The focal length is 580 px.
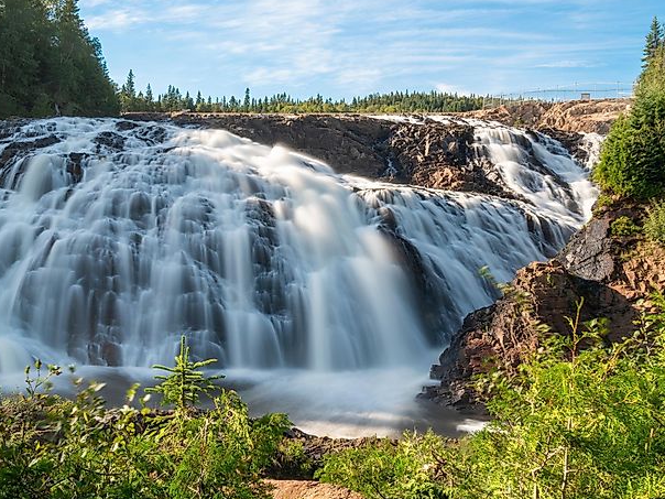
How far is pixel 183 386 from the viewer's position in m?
2.76

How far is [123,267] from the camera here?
1474 centimetres

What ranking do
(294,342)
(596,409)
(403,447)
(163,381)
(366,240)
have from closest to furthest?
(596,409) → (163,381) → (403,447) → (294,342) → (366,240)

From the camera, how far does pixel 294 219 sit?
1759 cm

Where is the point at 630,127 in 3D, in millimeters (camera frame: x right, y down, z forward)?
(6095, -2518, 12300)

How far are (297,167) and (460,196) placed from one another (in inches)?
255

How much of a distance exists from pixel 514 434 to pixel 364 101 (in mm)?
78897

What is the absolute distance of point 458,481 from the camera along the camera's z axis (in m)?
3.44

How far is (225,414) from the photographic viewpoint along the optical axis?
2997 millimetres

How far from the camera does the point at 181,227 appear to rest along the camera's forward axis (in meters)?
16.4

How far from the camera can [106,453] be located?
274 centimetres

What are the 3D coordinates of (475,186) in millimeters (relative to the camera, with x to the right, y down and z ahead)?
(6781, -3015, 28229)

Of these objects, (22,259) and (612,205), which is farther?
(22,259)

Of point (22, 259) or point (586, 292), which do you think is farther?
point (22, 259)

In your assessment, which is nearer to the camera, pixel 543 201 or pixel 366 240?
pixel 366 240

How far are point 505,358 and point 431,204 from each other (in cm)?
984

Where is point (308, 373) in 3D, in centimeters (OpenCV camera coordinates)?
(-55, 282, 1325)

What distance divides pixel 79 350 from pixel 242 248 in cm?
504

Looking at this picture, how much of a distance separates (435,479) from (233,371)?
9.34 metres

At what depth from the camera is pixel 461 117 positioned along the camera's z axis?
39790 mm

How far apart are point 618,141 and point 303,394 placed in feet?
27.1

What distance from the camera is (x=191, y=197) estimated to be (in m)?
17.8

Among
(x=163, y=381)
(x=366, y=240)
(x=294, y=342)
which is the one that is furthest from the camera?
(x=366, y=240)
